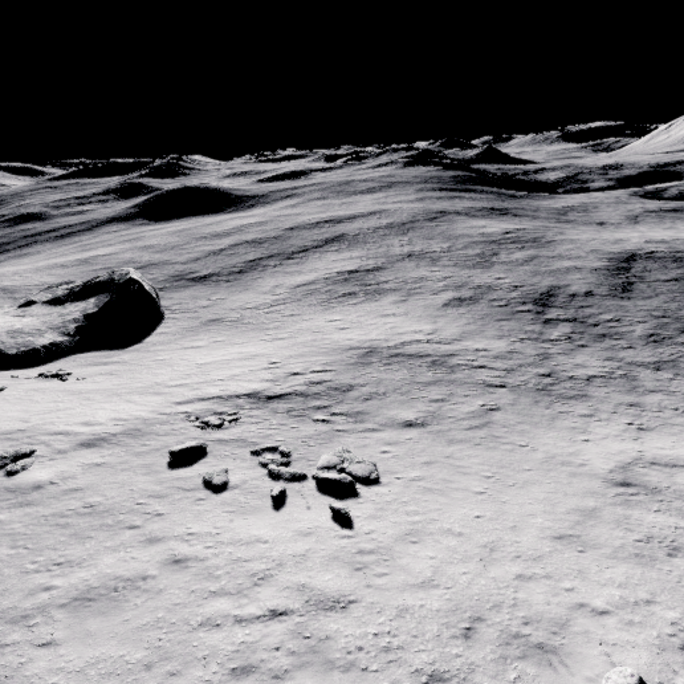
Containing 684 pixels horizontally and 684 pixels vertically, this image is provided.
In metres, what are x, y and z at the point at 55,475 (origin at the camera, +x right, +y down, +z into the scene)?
(-9.34, 4.35, 14.17)

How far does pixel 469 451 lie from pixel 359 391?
7059 mm

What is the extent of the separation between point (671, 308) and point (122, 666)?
139 feet

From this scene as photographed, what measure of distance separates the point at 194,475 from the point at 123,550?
150 inches

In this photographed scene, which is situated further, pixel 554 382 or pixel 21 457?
pixel 554 382

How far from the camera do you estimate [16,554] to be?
34.5ft

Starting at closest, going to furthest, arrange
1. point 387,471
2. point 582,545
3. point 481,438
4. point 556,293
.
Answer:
1. point 582,545
2. point 387,471
3. point 481,438
4. point 556,293

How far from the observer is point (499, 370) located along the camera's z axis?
81.3ft

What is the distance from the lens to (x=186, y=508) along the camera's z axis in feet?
40.9

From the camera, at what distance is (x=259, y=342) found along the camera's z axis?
3235 cm

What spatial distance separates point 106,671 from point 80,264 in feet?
281

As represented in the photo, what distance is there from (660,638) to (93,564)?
12551 millimetres

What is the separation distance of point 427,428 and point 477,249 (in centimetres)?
4331

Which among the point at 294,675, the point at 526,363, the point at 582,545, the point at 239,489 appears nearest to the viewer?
the point at 294,675

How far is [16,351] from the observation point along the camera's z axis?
31057 millimetres

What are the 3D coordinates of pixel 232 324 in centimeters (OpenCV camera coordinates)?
(-1041, -171, 4098)

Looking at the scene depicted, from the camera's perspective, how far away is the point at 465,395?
21.5m

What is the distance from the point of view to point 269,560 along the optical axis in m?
10.4

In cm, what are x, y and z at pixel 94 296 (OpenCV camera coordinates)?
(-2514, -466, 4406)

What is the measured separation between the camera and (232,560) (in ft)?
34.0

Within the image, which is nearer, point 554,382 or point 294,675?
point 294,675

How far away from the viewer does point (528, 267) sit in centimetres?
4713

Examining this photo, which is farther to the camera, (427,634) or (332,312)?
(332,312)
